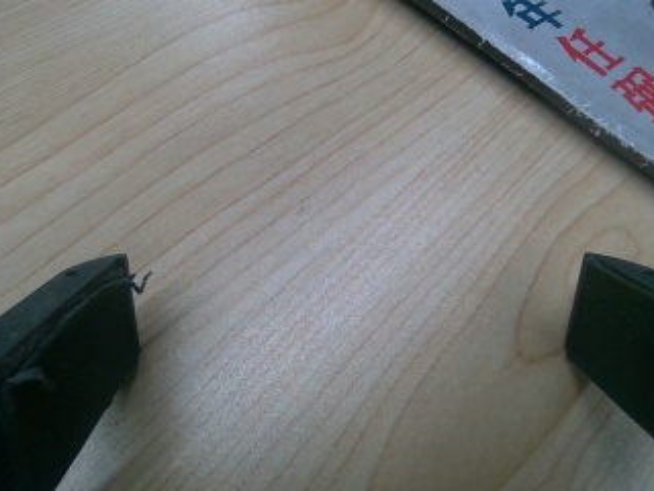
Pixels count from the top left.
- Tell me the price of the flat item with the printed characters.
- I can't tell its price from the photo.
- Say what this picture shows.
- It shows a pale wood-grain surface between two dark gripper fingers, with part of a flat item printed with red and blue characters in the top right corner.
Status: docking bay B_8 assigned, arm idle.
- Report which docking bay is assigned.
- The assigned docking bay is B_8.
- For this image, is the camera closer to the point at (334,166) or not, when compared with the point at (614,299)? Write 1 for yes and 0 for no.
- 0
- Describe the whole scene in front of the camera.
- A light wooden surface with a curving grain fills most of the view, and two dark gripper fingers reach in from the lower left and right edges. In the top right corner, part of a flat greyish item with a dark edge and red and blue East Asian characters is visible. Nothing is between the fingers apart from the bare surface.
